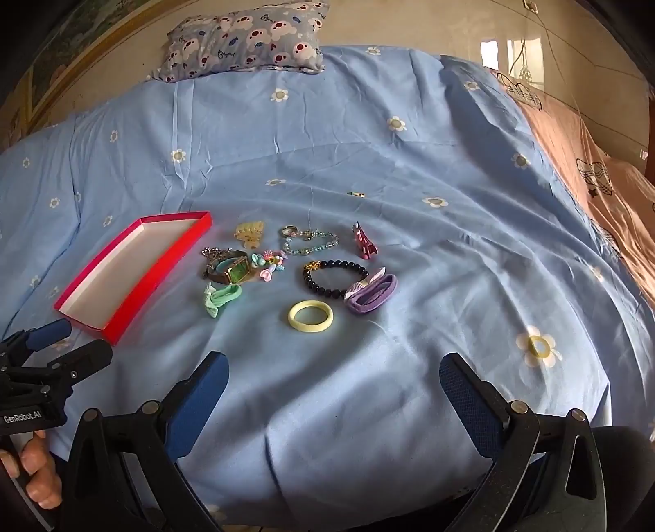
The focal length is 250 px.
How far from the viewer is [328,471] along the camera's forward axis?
4.91 inches

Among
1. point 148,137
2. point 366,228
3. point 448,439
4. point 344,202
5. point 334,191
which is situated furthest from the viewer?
point 148,137

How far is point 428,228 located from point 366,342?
0.666 ft

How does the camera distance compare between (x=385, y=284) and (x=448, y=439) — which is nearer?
(x=448, y=439)

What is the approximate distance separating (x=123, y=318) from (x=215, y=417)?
18.9 centimetres

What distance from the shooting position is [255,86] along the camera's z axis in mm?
522

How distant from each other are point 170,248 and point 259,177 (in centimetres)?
31.2

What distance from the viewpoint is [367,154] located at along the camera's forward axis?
1.740 ft

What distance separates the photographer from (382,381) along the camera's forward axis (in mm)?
165

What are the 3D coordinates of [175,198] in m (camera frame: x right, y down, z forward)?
(-0.420, -0.219, 0.551)

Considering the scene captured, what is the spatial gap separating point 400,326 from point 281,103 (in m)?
0.649

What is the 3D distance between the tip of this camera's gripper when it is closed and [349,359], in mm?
49

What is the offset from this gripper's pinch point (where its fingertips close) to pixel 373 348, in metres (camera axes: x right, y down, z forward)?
(0.028, 0.013, 0.049)

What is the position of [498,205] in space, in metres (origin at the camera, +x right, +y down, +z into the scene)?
(0.336, -0.154, 0.416)

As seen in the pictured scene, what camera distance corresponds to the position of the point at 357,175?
499mm

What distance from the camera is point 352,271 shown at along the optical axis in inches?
10.63

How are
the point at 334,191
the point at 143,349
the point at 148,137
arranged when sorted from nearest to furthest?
the point at 143,349 < the point at 334,191 < the point at 148,137

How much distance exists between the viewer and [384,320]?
0.198 metres

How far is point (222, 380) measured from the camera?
0.095 metres

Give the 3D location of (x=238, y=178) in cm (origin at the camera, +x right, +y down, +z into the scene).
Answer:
(-23.3, -25.3, 55.4)

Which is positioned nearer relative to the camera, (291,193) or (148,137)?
(291,193)

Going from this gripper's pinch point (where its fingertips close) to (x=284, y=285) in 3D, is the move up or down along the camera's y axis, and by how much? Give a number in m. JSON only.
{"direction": "up", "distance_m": 0.032}

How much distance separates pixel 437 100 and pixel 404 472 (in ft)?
2.558

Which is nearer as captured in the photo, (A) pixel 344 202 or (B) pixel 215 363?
(B) pixel 215 363

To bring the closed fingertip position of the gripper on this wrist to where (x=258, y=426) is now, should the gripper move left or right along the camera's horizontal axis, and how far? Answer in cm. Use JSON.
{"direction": "left", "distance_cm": 4.9}

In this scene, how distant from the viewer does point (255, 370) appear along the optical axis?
0.570 ft

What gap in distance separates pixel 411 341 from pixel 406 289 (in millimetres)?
57
